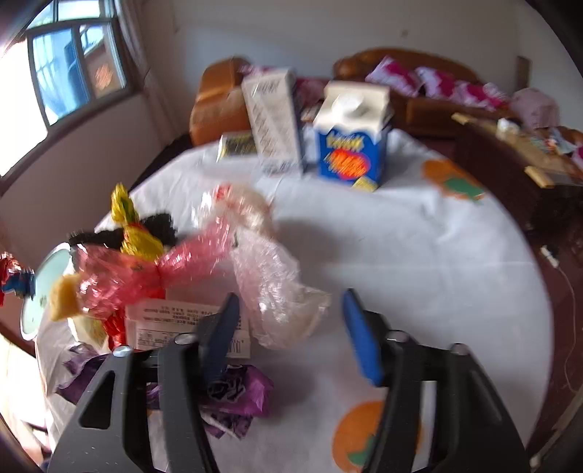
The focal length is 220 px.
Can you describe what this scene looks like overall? A white table holds a jumble of crumpled wrappers and packets on its left side, with some cartons standing towards the back. The right side of the table is mostly clear, and dark gripper fingers reach in from the bottom. Behind it are brown seats with purple and pink cushions, and a bright window is on the left.
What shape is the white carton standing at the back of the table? It is a tall, narrow rectangular box.
What distance separates the surface at x=345, y=53 from the camera? Answer in cm. Digits only. 180.9
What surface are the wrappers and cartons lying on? A white tabletop with orange fruit designs
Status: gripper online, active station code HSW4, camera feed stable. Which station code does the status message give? HSW4
How far is the tall white carton seen at x=277, y=119 away from the purple wrapper seen at x=233, y=397? Answer in cm. Digits only. 25.9
what is distance between the yellow wrapper seen at x=127, y=221 and the surface at x=109, y=280
Answer in cm. Digits only. 8.4
Which object has the greater depth, the purple wrapper seen at x=233, y=397 or the yellow wrapper seen at x=127, y=221? yellow wrapper
